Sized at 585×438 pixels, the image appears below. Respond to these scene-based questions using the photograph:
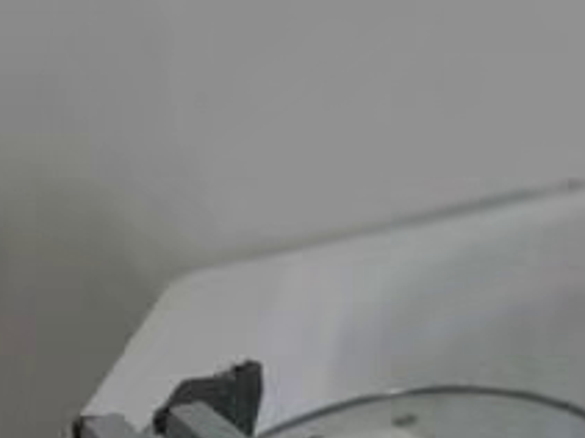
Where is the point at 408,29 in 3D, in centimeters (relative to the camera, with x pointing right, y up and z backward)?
(9.5, 15.3, -72.0)

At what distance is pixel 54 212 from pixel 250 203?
17.8cm

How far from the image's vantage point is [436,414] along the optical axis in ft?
1.63

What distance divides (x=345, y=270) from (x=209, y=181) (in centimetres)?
15.3

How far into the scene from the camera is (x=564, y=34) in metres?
0.70

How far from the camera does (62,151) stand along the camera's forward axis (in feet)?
2.67

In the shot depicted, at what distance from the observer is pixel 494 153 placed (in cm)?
74.4

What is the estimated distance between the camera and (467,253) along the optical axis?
687mm

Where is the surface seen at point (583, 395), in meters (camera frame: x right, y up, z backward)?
(0.156, -0.093, -0.476)

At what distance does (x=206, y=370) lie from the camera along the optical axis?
0.64 m

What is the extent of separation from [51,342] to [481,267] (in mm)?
434

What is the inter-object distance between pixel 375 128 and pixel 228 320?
0.650 ft

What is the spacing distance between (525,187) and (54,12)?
41.8 centimetres

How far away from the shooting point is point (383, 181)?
77.1 cm

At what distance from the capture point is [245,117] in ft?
2.53

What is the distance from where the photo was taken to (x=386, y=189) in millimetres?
774

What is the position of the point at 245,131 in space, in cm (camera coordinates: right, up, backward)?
(-3.7, 7.5, -77.7)

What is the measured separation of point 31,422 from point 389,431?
1.745ft
